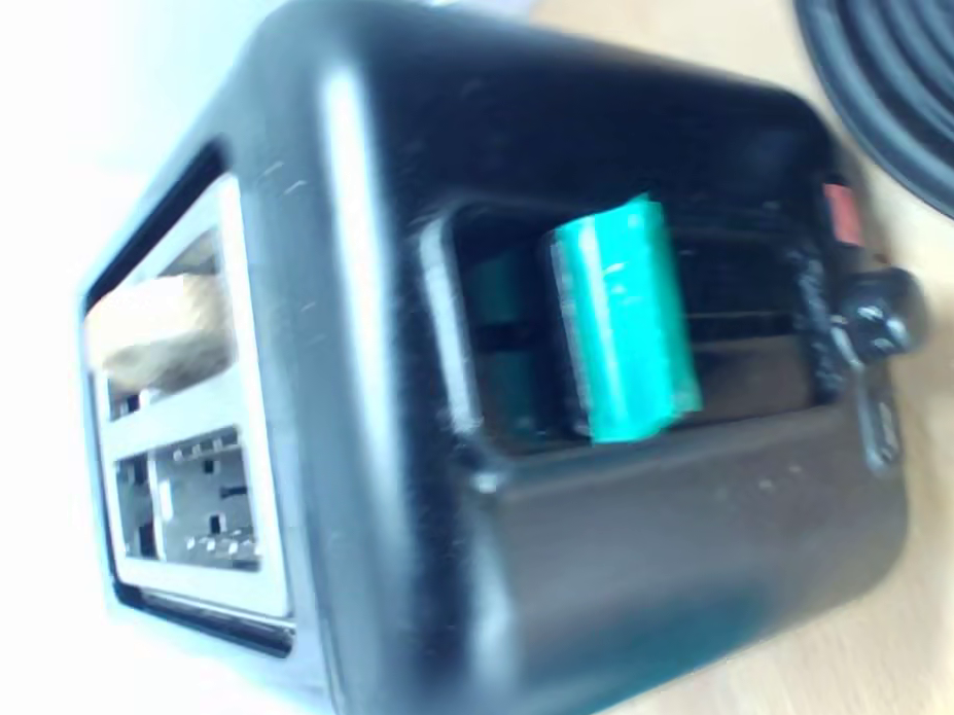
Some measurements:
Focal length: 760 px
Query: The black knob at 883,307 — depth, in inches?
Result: ~11.2 in
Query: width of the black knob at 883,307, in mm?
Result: ~32 mm
